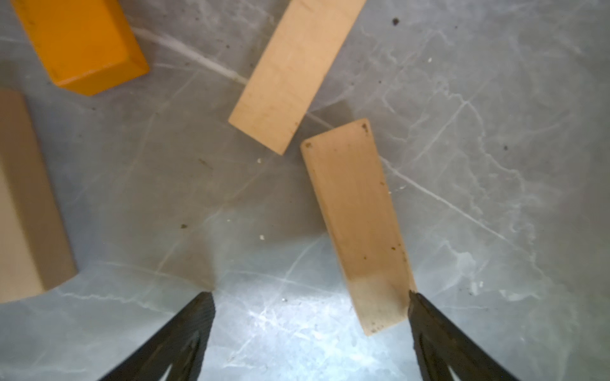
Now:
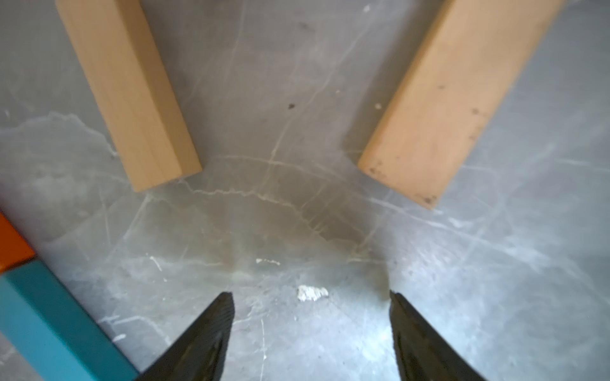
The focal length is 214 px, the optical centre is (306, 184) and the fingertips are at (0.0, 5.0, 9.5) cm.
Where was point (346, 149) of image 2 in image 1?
[231, 268]
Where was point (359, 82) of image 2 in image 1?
[248, 216]
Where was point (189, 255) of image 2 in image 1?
[46, 361]
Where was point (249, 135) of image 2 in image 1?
[137, 246]
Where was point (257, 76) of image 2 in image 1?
[152, 194]
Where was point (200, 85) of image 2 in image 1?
[87, 192]
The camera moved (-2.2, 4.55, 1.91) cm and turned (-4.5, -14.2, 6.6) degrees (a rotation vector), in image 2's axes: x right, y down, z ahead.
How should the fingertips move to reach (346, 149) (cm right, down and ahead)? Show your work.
In image 1: (231, 268)
Lens distortion: small
Corrected for the turn = (231, 268) rotated by (4.5, 14.2, -6.6) degrees = (296, 250)
Disparity in y = 250 - 149 = 101 px
Pixels from centre = 250 - 184 = 66 px
Depth = (focal length * move down - pixels from centre * move ahead) / disparity = (214 * 4.55 - 66 * 1.91) / 101 = (973.7 - 126.06) / 101 = 847.64 / 101 = 8.4 cm
Right of the camera = (x - centre x) * depth / focal length = (346 - 306) * 8.4 / 214 = 1.6 cm
Down from the camera = (y - centre y) * depth / focal length = (149 - 184) * 8.4 / 214 = -1.4 cm
Offset = (right, down, depth) - fingertips = (1.6, -1.4, 8.4) - (0.0, 5.0, 9.5) = (1.6, -6.4, -1.1) cm
Between the fingers? no
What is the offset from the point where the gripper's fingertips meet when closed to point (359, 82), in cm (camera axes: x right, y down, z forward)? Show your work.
In image 1: (248, 216)
Lens distortion: small
Corrected for the turn = (248, 216) rotated by (4.5, 14.2, -6.6) degrees = (305, 201)
Disparity in y = 201 - 82 = 119 px
Pixels from centre = 201 - 184 = 17 px
Depth = (focal length * move down - pixels from centre * move ahead) / disparity = (214 * 4.55 - 17 * 1.91) / 119 = (973.7 - 32.47) / 119 = 941.23 / 119 = 7.9 cm
Right of the camera: about 2.0 cm
Down from the camera: about -3.6 cm
Offset = (right, down, depth) - fingertips = (2.0, -3.6, 7.9) - (0.0, 5.0, 9.5) = (2.0, -8.6, -1.6) cm
Between the fingers? no
